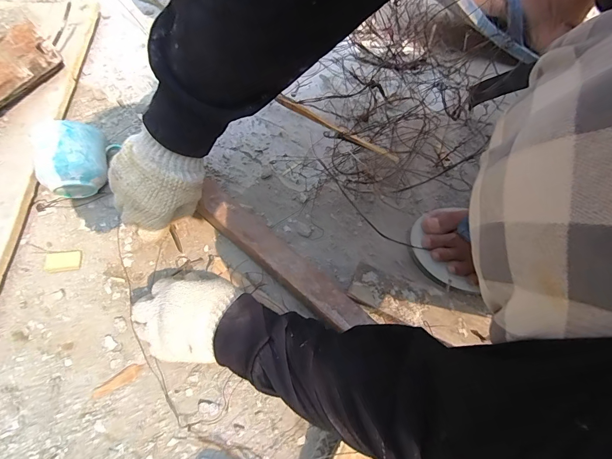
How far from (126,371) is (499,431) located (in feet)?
1.249

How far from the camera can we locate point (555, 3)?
18.09 inches

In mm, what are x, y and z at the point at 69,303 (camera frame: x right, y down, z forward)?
(-287, 90, 410)

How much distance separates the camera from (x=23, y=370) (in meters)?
0.386

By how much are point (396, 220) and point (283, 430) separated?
0.285 meters

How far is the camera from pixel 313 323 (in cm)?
30.4

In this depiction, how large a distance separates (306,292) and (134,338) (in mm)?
211

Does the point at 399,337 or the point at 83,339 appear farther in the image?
the point at 83,339

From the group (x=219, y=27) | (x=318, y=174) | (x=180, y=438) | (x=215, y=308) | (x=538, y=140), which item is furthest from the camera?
(x=318, y=174)

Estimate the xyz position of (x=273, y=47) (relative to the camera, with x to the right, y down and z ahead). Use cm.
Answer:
(-2.4, -13.1, 24.4)

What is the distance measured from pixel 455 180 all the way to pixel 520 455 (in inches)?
15.09

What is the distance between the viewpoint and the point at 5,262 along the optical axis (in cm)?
40.4

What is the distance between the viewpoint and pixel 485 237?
145mm

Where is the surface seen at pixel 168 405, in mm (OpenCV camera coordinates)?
(-153, 195, 376)

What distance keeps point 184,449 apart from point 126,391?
91 millimetres

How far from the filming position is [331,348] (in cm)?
26.8

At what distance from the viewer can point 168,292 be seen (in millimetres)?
341

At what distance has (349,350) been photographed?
0.843 ft

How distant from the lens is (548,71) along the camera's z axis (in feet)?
0.502

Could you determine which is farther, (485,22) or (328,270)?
(485,22)

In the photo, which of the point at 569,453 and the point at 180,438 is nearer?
the point at 569,453

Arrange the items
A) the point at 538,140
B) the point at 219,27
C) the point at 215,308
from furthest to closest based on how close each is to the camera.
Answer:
the point at 215,308
the point at 219,27
the point at 538,140
